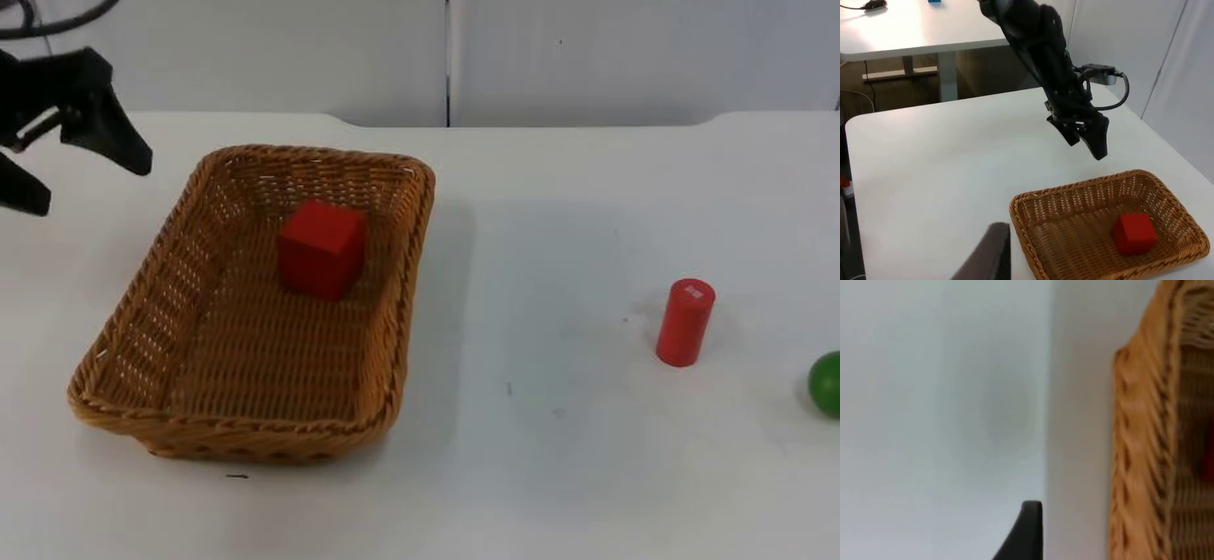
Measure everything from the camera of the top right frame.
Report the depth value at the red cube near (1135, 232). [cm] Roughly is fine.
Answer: about 57 cm
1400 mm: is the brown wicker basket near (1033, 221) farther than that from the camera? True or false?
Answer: false
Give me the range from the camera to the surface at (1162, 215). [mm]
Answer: about 645 mm
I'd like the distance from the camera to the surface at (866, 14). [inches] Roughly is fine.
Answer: about 48 in
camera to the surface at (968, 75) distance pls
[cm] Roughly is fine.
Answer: about 230 cm
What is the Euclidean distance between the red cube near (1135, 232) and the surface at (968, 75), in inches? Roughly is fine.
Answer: about 76 in
